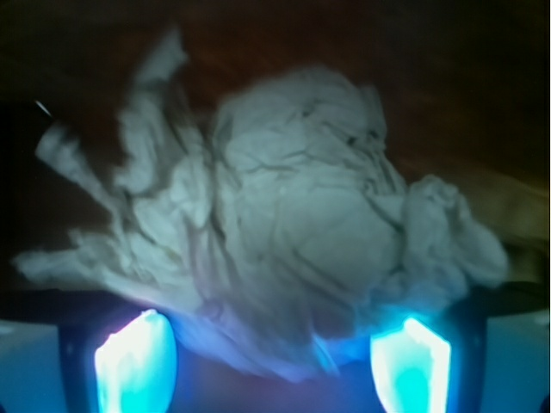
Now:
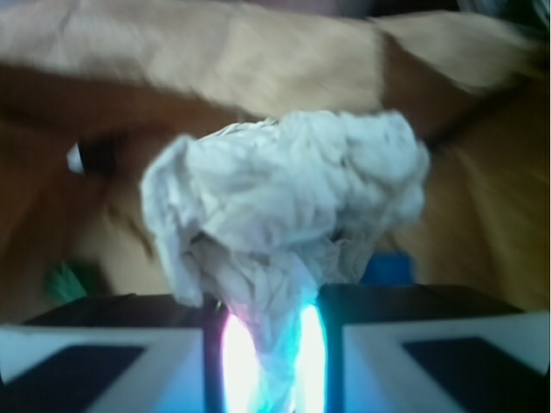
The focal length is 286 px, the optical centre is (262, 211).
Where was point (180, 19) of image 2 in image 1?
out of view
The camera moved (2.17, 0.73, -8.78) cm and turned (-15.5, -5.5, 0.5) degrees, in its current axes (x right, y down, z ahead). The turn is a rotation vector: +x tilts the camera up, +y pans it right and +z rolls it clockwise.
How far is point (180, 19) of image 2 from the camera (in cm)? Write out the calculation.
In image 1: out of view, so can't triangulate
Estimated depth ≈ 6.3 cm
